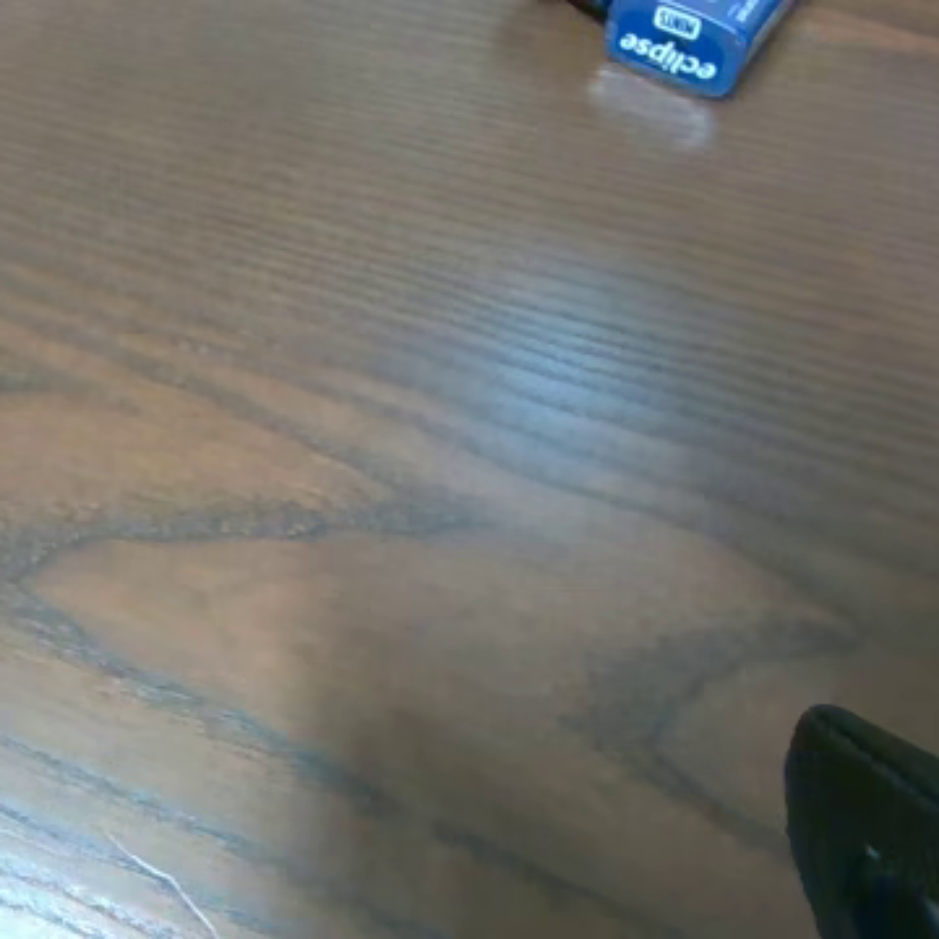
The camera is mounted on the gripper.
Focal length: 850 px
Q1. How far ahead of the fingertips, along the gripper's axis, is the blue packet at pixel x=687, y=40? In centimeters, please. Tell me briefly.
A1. The blue packet at pixel x=687, y=40: 18.9 centimetres.

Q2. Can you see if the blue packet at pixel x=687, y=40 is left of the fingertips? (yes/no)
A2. no

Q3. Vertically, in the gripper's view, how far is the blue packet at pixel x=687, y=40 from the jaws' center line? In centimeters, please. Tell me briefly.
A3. About 8.2 centimetres up.

